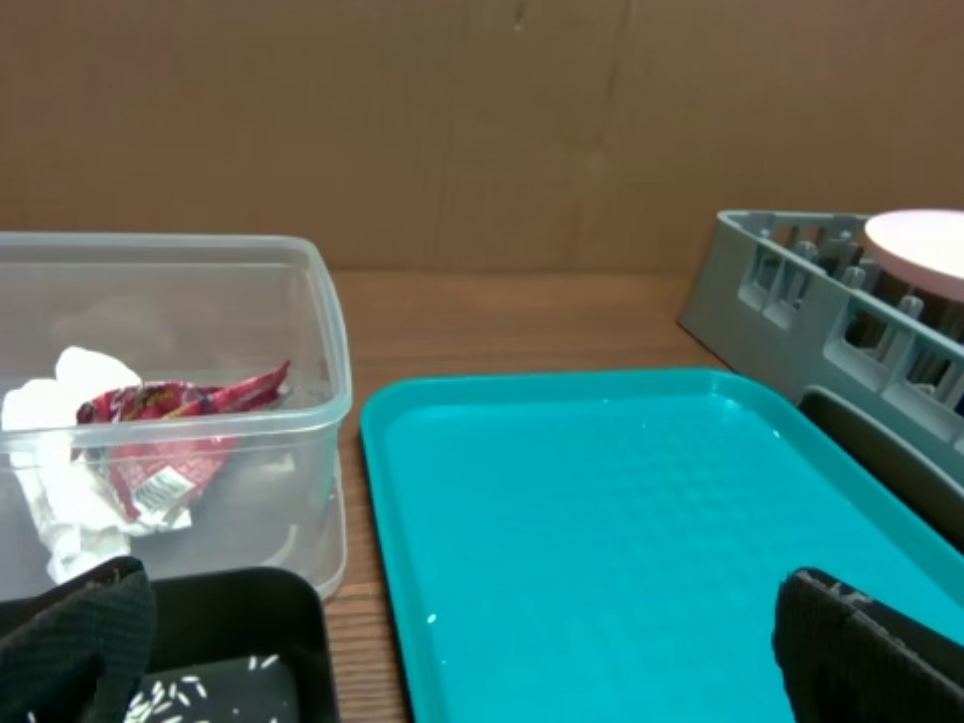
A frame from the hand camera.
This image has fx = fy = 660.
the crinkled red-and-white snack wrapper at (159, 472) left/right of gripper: Left.
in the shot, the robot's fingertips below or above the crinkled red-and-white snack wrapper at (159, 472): Below.
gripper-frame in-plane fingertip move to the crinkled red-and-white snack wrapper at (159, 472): Left by 4.5 inches, down by 2.7 inches.
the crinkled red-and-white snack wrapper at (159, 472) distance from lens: 9.5 inches.
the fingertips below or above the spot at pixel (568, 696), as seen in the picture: Above.
